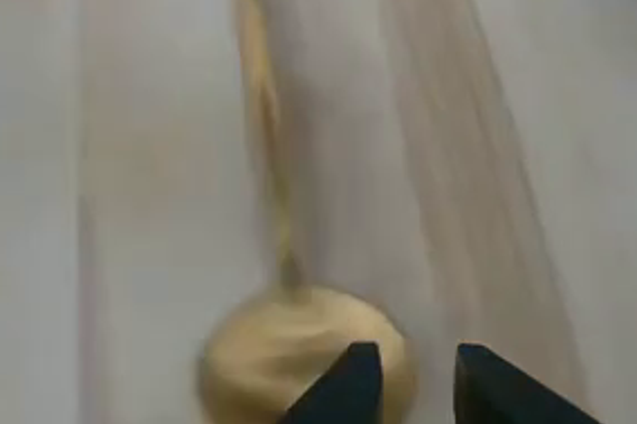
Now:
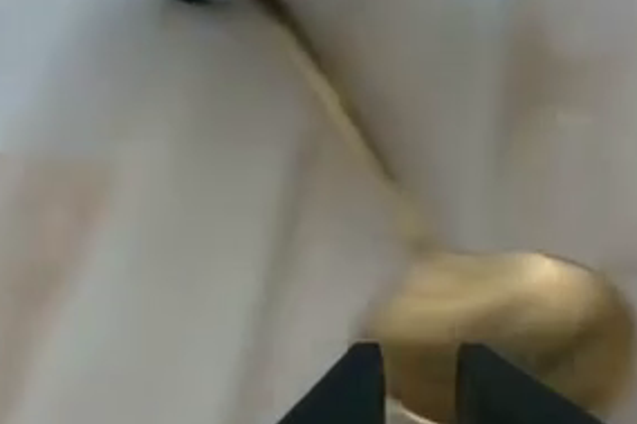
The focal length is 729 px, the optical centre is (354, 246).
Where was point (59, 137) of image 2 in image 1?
out of view
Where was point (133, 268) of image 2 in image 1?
out of view
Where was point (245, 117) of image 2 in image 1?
[13, 187]
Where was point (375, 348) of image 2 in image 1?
on the gripper
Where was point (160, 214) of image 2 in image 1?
out of view
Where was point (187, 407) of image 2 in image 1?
out of view
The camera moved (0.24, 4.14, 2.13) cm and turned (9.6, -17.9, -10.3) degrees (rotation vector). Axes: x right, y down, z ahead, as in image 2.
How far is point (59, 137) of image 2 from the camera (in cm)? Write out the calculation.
Same point in image 1: out of view, so can't triangulate
Estimated depth ≈ 19.0 cm
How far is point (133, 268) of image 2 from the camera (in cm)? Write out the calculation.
Same point in image 1: out of view, so can't triangulate
Estimated depth ≈ 16.6 cm
